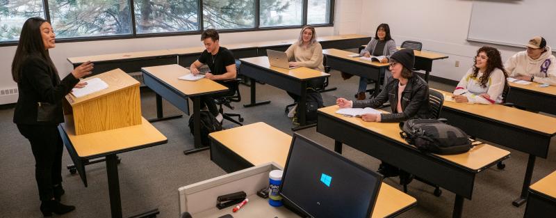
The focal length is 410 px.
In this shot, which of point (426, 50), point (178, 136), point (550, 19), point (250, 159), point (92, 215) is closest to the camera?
point (250, 159)

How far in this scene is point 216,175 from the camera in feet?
12.4

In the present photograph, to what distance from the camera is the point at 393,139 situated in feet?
9.45

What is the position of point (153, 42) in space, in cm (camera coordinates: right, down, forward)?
(-199, -105, 661)

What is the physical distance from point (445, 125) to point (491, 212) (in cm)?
113

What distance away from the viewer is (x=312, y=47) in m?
5.40

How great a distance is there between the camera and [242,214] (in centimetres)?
192

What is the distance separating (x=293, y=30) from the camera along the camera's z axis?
26.6 feet

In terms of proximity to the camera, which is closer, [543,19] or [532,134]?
[532,134]

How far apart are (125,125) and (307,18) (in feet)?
19.3

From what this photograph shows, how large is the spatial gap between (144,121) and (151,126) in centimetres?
16

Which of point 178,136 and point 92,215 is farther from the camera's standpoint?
point 178,136

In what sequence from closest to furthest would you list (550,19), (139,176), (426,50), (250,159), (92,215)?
(250,159) → (92,215) → (139,176) → (550,19) → (426,50)

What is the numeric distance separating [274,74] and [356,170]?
3.65 m

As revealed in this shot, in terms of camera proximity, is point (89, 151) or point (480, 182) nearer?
point (89, 151)

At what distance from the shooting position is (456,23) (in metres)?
7.09

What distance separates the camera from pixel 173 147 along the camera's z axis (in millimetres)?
4445

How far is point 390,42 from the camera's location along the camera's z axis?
606 cm

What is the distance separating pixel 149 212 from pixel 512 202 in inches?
115

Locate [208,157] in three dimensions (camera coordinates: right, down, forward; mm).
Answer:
(-709, 487, 4211)

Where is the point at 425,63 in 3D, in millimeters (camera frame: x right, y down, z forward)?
(2294, -712, 6445)

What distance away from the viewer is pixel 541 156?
3102mm

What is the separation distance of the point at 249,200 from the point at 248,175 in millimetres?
118
